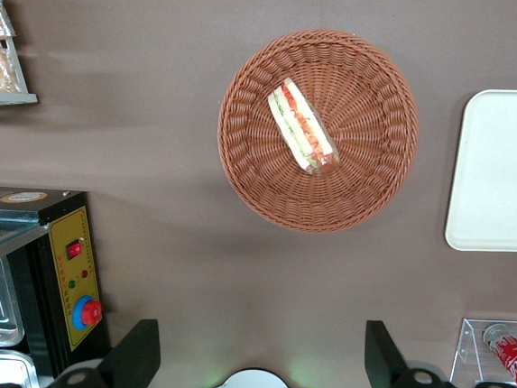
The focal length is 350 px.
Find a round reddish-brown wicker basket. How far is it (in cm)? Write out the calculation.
Pixel: (359, 95)
Opposite edges: (318, 30), (318, 232)
Apparent span = 232 - 30 = 202 px
True span ≈ 28.9 cm
Distance from the camera = focal length · true span / apparent span = 350 · 28.9 / 202 = 50.1 cm
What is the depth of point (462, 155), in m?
0.562
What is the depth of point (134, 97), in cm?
55.7
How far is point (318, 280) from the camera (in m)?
0.648
